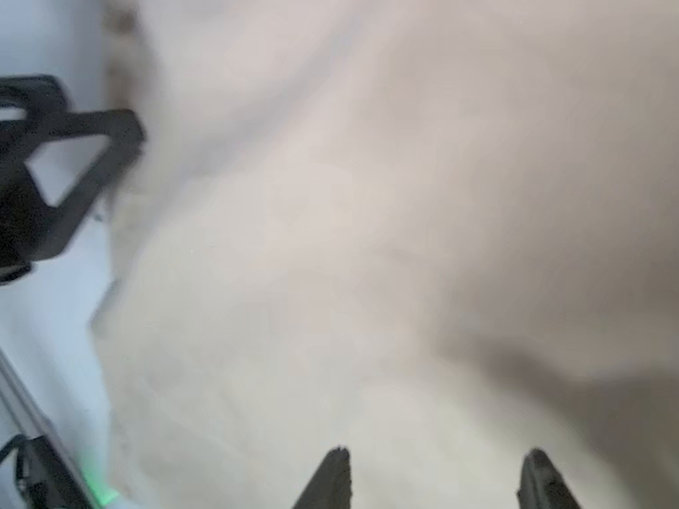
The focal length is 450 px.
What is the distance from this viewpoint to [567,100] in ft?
0.282

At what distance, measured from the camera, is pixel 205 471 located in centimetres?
23.7

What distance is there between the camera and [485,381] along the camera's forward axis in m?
0.117

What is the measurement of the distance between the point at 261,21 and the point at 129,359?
0.675 ft

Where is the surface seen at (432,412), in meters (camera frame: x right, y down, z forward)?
(0.028, 0.042, 0.130)

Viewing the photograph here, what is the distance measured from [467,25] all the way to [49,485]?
0.437m

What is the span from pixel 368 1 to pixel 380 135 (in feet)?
0.111

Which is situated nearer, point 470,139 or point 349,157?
point 470,139

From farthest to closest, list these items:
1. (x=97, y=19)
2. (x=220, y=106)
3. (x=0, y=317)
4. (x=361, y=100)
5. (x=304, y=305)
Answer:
(x=0, y=317)
(x=97, y=19)
(x=220, y=106)
(x=304, y=305)
(x=361, y=100)

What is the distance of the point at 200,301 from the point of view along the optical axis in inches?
8.36

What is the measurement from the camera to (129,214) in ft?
0.841

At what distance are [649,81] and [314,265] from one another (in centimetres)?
10.4

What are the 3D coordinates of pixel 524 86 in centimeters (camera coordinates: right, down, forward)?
(4.1, -3.5, 9.1)

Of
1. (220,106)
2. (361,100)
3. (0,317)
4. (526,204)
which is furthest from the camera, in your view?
(0,317)

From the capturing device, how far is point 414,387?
0.434ft

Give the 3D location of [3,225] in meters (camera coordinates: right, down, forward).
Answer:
(-0.146, -0.014, 0.238)

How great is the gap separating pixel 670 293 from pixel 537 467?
0.043 m

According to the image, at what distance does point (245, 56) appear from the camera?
16.0 cm

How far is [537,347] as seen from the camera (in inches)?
4.14

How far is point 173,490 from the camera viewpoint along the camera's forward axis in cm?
27.0

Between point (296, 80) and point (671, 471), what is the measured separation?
137 millimetres

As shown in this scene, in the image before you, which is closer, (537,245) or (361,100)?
(537,245)

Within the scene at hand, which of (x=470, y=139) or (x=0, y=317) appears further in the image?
(x=0, y=317)
